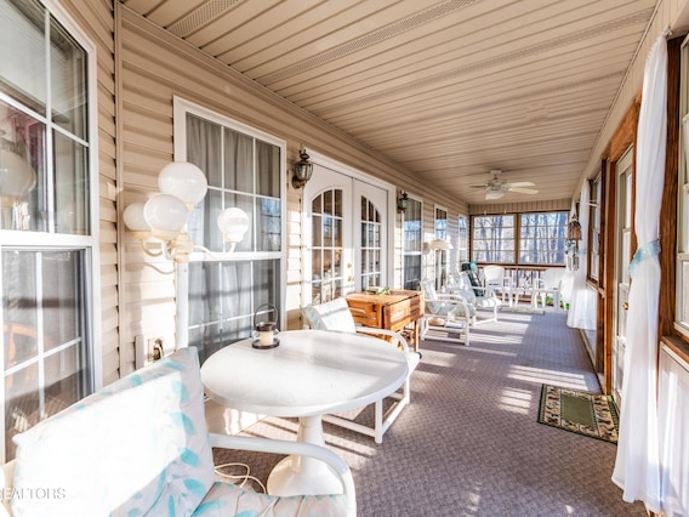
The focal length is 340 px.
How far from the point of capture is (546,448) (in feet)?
7.00

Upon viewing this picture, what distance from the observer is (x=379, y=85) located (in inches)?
101

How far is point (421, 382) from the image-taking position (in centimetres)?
316

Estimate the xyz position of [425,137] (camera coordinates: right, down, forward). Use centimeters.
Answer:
(90, -134, 373)

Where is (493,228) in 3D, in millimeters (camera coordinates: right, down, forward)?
(3900, -779, 8750)

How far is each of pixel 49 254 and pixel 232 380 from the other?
87 centimetres

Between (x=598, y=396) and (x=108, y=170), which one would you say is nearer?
(x=108, y=170)

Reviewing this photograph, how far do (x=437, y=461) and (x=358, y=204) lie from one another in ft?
8.81

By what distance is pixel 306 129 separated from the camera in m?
3.05

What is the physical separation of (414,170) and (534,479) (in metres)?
4.26

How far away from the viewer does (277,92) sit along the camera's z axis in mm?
2692

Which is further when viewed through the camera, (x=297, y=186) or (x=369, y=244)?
(x=369, y=244)

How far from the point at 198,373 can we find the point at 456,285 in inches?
232

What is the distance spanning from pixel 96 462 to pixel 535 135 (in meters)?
4.28

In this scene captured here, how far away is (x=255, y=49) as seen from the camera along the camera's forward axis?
210 cm

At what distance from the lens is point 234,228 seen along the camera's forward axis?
1.94 m

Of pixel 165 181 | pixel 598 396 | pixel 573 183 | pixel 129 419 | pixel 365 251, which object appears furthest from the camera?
pixel 573 183

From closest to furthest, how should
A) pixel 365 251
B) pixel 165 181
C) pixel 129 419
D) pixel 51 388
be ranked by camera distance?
pixel 129 419
pixel 51 388
pixel 165 181
pixel 365 251

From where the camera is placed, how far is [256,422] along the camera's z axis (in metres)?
2.48

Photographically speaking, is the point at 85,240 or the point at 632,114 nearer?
the point at 85,240

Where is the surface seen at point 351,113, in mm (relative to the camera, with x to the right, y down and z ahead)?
(64, -1340, 3097)

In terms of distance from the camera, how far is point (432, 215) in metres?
6.14

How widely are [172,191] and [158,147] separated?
49cm
